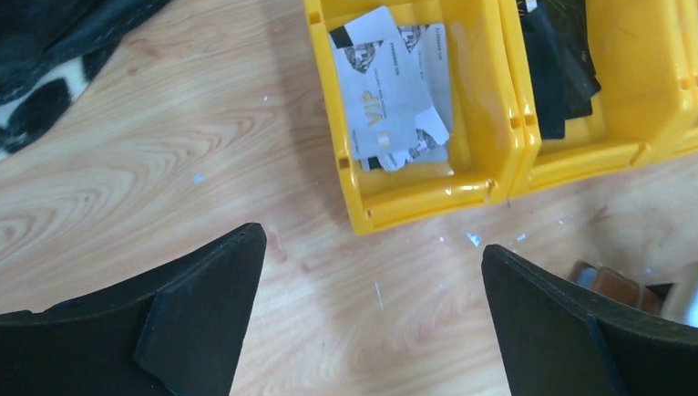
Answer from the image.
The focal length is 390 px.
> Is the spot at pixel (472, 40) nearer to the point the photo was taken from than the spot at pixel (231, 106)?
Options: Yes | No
Yes
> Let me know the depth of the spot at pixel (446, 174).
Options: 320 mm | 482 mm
320 mm
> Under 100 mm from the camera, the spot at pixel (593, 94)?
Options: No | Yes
No
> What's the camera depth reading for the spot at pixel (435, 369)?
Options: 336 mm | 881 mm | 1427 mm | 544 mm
336 mm
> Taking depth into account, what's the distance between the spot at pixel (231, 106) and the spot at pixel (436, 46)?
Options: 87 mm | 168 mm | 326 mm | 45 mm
168 mm
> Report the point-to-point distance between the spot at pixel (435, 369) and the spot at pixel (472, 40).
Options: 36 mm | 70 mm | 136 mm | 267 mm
267 mm
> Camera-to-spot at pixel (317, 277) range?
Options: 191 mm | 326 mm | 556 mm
326 mm
